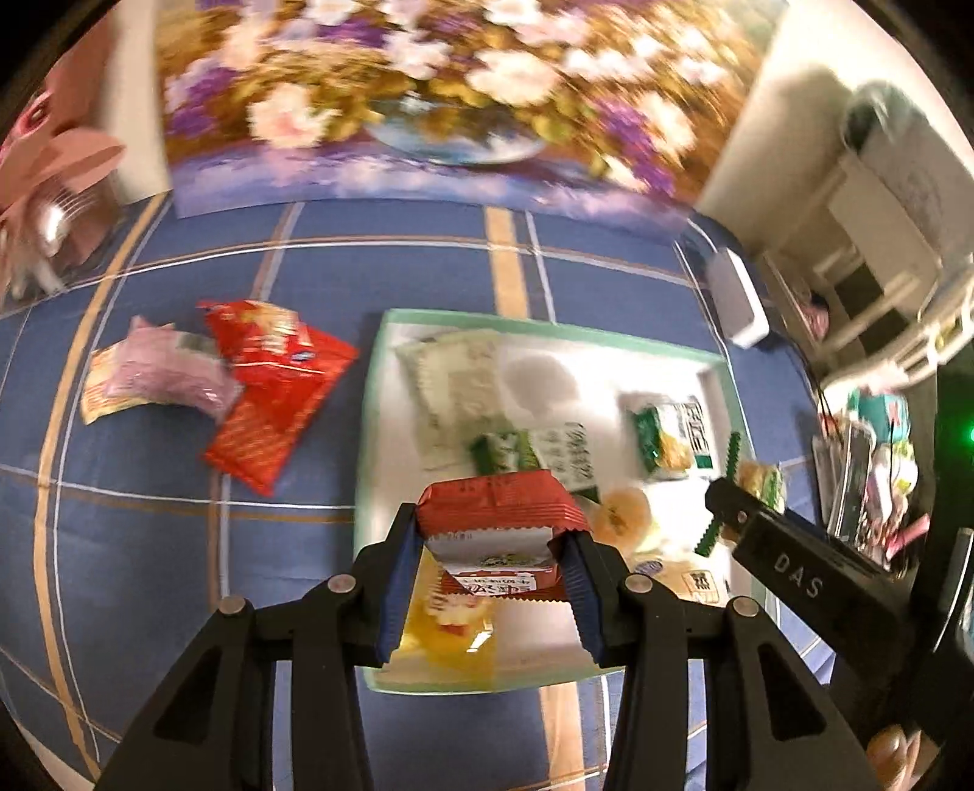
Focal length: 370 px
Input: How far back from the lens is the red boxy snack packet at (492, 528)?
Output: 0.094 m
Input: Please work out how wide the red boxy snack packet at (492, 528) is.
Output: 0.046 m
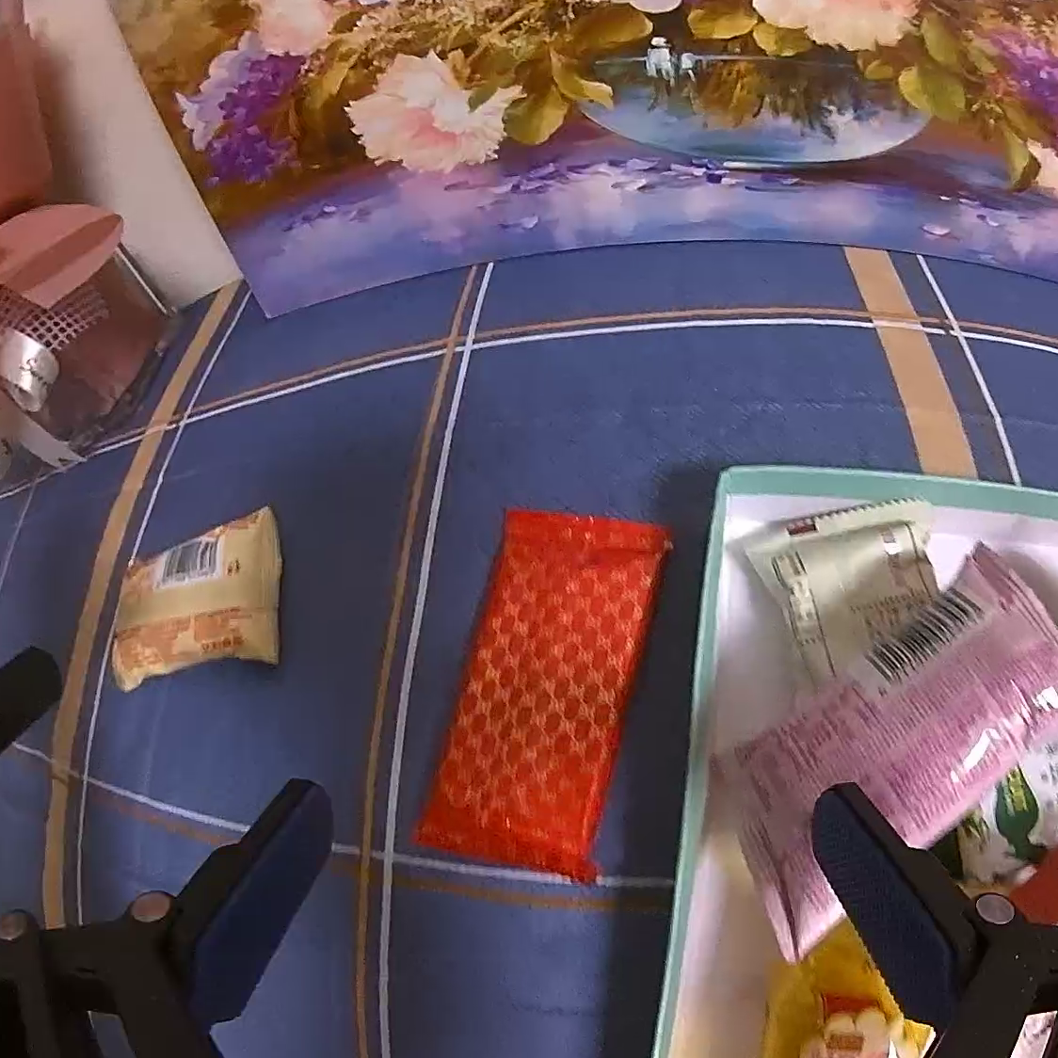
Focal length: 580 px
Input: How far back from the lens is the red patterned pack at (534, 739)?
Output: 0.172 m
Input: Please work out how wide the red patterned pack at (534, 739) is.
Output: 0.053 m
